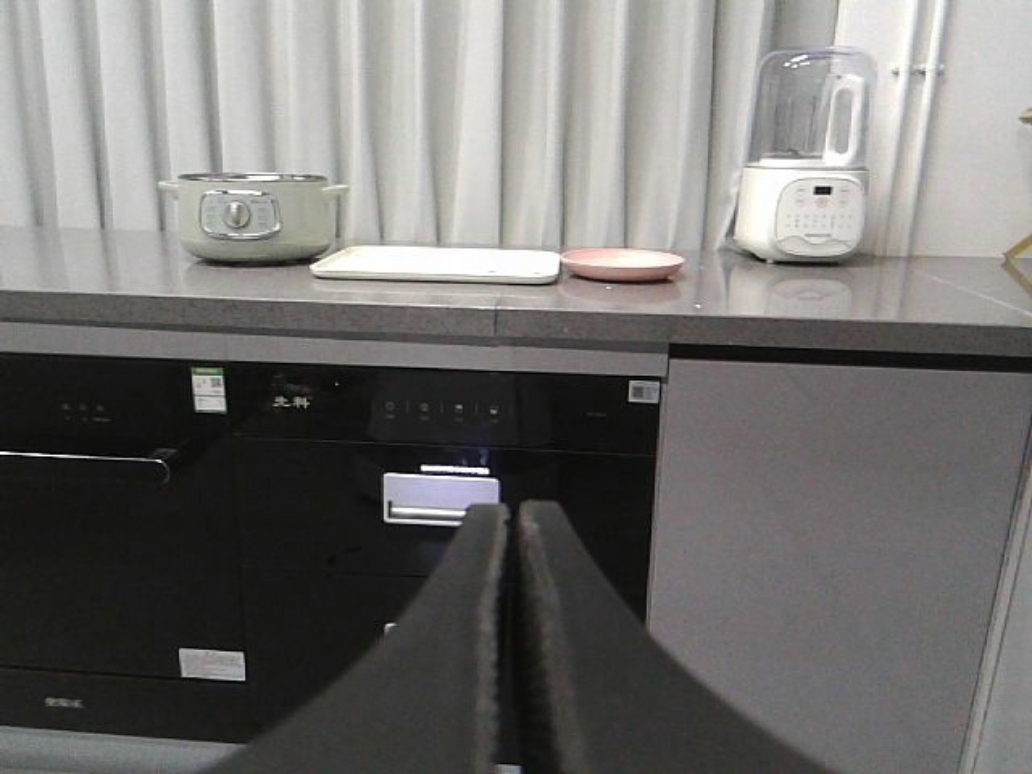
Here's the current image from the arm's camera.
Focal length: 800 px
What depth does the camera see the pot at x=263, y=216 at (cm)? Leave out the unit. 125.6
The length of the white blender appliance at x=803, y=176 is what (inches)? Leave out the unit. 14.3
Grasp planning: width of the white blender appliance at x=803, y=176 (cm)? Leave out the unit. 21.4
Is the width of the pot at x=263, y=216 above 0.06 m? Yes.
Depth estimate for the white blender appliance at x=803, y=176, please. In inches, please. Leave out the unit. 53.9
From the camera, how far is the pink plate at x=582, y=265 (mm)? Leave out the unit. 1231
